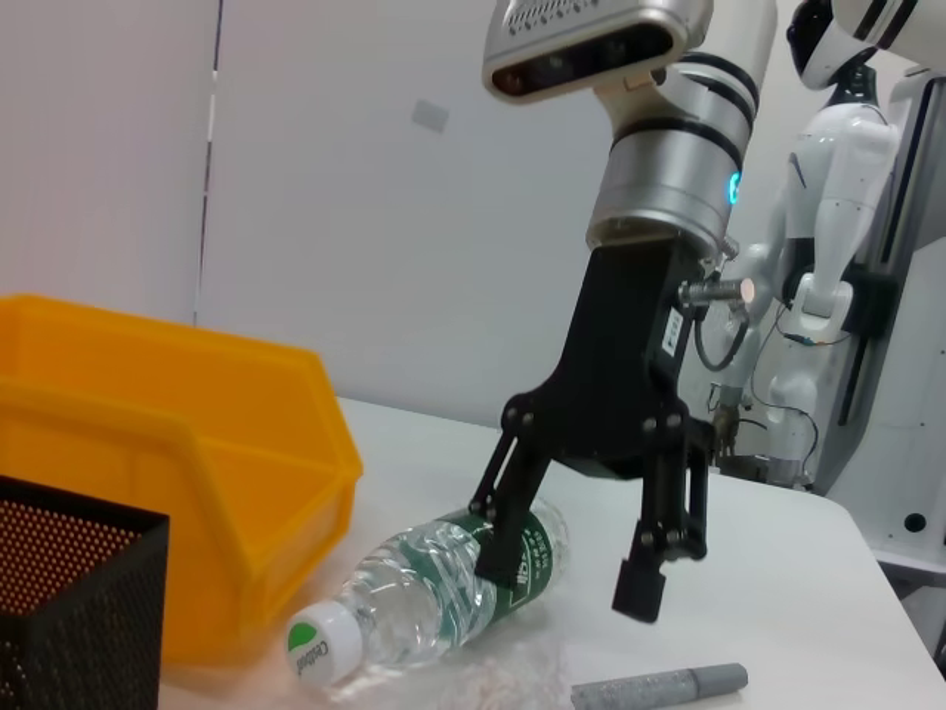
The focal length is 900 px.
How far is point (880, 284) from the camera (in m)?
1.81
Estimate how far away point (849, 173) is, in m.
1.71
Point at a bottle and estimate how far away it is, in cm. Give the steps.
Position in the image: (411, 602)
Edge pixels: (398, 536), (454, 647)
Apparent span = sqrt((454 - 398)^2 + (647 - 536)^2) = 124 px
Real span: about 5.6 cm
Distance = focal length * real span / apparent span = 900 * 5.6 / 124 = 40.6 cm
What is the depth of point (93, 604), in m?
0.26
